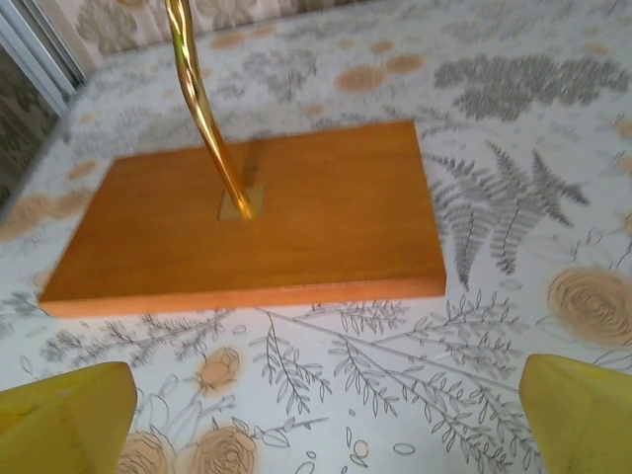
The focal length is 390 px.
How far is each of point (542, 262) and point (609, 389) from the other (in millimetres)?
133

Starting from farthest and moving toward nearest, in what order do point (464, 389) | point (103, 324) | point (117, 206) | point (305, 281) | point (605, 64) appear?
1. point (605, 64)
2. point (117, 206)
3. point (103, 324)
4. point (305, 281)
5. point (464, 389)

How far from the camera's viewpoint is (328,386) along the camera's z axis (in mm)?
168

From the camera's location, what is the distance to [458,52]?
32.0cm

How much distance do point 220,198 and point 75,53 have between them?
37.7cm

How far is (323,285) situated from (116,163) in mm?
186

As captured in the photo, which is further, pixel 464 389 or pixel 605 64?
pixel 605 64

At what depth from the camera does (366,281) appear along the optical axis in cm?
17.9

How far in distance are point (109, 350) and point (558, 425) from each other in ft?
0.655

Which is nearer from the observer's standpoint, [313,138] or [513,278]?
[513,278]

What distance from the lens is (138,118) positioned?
343mm

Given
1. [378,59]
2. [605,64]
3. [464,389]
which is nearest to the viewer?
[464,389]

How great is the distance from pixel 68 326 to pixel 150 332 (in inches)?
2.06

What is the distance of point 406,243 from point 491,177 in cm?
8.2

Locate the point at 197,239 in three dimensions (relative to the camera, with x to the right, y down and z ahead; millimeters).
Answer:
(-68, 1, 213)

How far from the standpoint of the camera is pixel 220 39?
41.9 centimetres

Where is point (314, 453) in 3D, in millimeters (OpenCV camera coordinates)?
(-2, 86, 152)

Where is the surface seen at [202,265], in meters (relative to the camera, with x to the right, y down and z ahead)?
(-0.061, 0.014, 0.201)

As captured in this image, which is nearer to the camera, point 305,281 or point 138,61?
point 305,281

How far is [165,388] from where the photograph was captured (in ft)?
0.590

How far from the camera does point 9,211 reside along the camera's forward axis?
29.5 cm

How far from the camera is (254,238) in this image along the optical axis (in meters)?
0.207

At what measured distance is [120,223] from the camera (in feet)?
0.756
